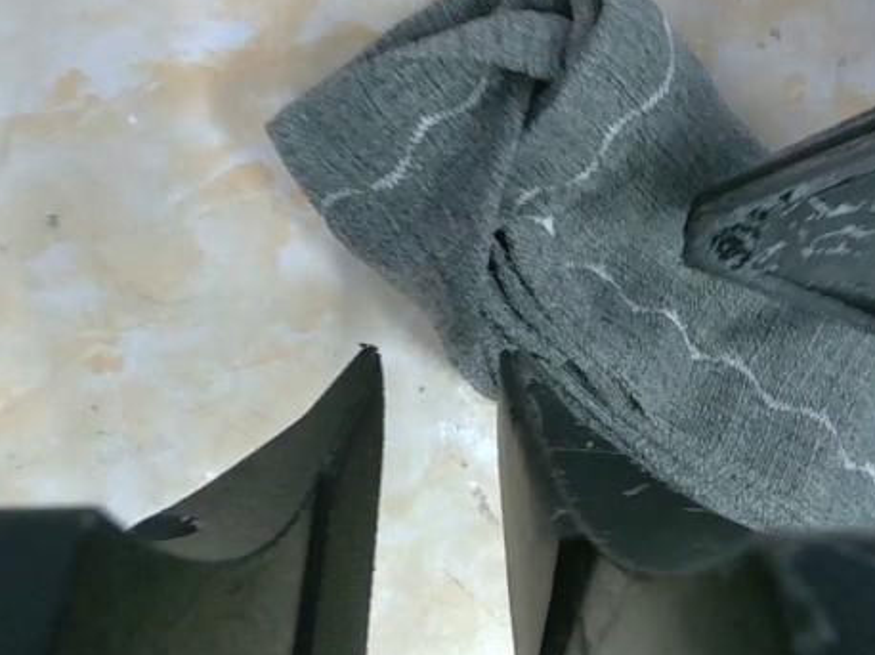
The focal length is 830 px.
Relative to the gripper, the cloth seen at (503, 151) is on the right.
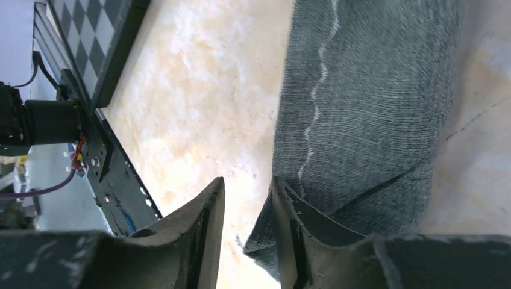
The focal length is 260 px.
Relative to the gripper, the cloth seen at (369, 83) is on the right.
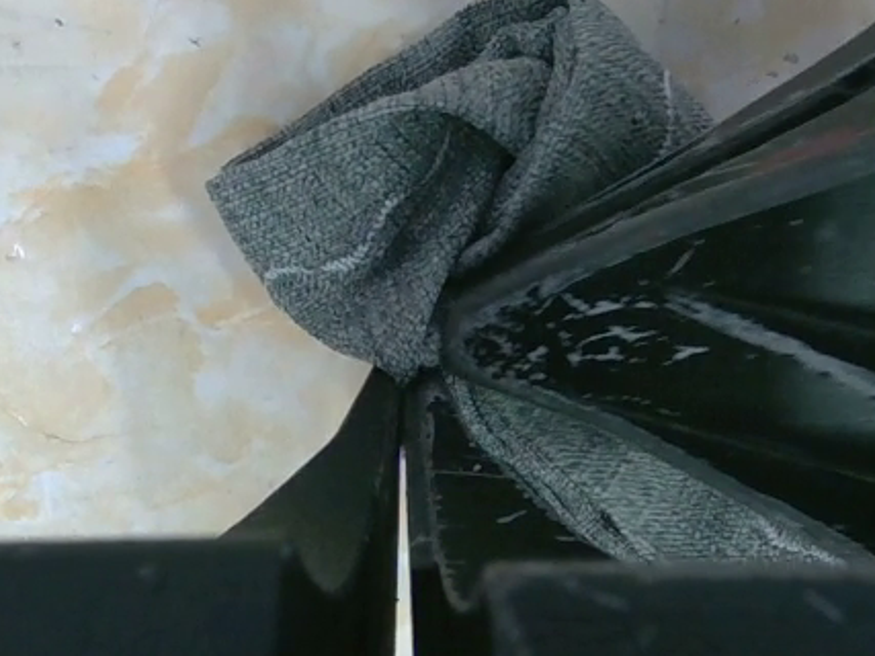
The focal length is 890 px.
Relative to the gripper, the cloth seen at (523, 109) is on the right.
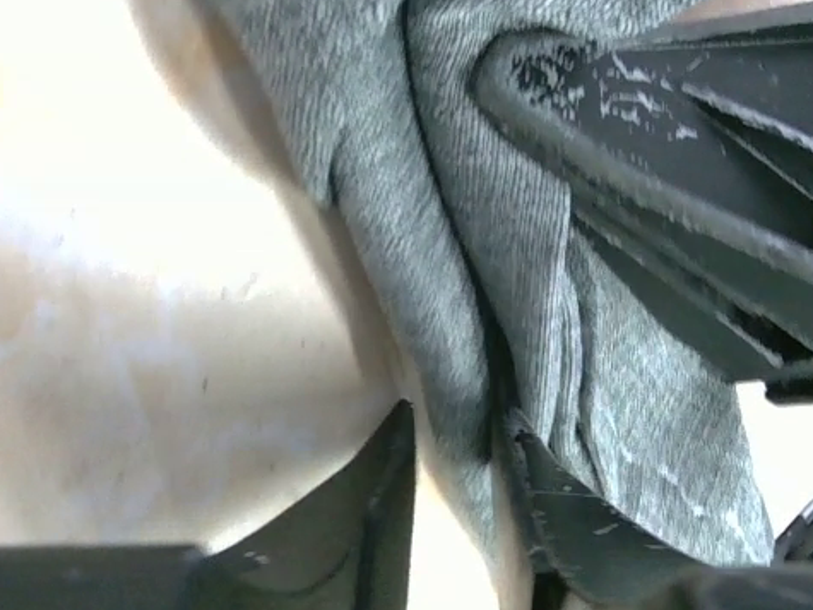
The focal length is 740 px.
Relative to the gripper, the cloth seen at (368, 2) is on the left.
